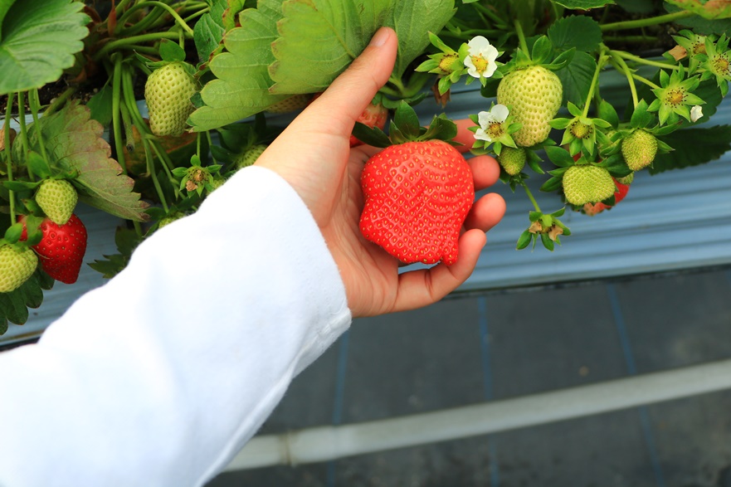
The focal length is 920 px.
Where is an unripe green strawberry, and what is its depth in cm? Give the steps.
Pixel: (531, 101)
Endpoints: (530, 66), (533, 143)
Size in the image = sqrt((533 - 530)**2 + (143 - 66)**2) = 77 px
Real size ~ 3.9 cm
Depth = focal length * real size / size in the image = 920 * 3.9 / 77 = 46.6 cm
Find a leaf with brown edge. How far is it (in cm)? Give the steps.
Pixel: (87, 163)
Endpoints: (46, 117), (140, 220)
Size in the image = sqrt((140 - 46)**2 + (220 - 117)**2) = 139 px
Real size ~ 7.5 cm
Depth = focal length * real size / size in the image = 920 * 7.5 / 139 = 49.6 cm
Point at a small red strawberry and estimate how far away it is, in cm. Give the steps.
Pixel: (416, 193)
Endpoints: (415, 113), (415, 261)
Size in the image = 261 - 113 = 148 px
Real size ~ 7.7 cm
Depth = focal length * real size / size in the image = 920 * 7.7 / 148 = 47.9 cm
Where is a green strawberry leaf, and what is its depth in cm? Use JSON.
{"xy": [334, 17], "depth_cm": 43.2}
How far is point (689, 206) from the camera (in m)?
0.626
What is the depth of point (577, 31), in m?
0.500
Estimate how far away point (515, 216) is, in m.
0.602
